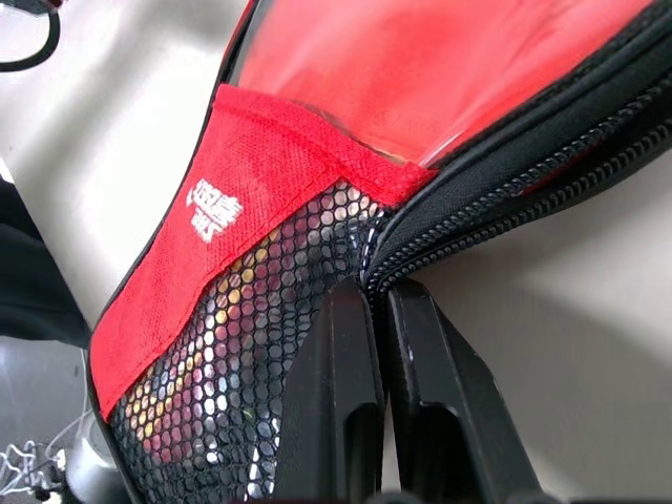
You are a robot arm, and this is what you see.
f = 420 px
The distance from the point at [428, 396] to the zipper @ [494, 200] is 3.6 centimetres.
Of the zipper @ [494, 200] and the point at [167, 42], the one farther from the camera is the point at [167, 42].
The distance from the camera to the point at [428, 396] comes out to 6.1 centimetres.
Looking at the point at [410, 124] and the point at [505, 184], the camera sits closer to the point at [505, 184].
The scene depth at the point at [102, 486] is 27.1 centimetres.
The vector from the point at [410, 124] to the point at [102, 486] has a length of 30.5 centimetres.
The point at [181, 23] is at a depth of 24.3 centimetres.
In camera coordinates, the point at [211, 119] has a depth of 14.5 centimetres.
